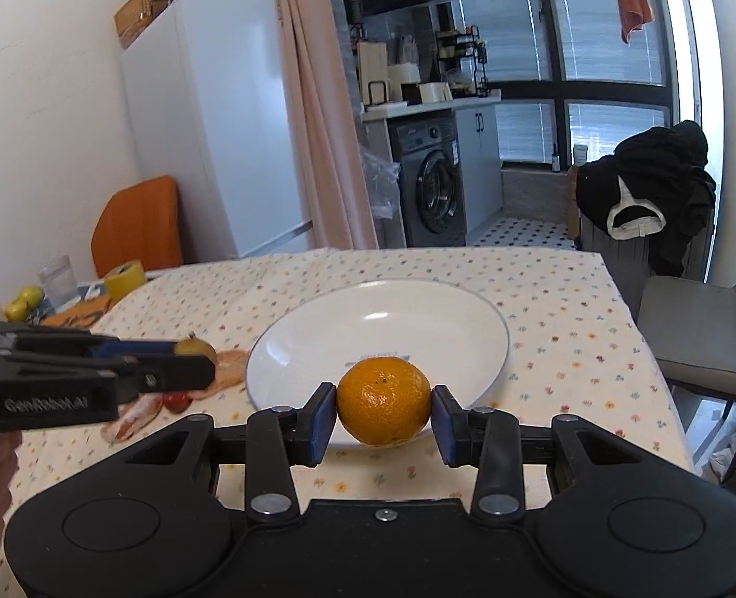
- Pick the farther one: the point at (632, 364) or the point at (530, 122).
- I'd go with the point at (530, 122).
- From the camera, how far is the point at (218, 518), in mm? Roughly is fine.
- 51 millimeters, roughly.
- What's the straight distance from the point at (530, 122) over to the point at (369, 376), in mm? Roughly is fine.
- Roughly 2846 millimeters.
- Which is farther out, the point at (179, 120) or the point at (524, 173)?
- The point at (524, 173) is more distant.
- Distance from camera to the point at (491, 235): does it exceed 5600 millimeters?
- no
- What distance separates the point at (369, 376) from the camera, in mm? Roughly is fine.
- Estimated at 135 millimeters.
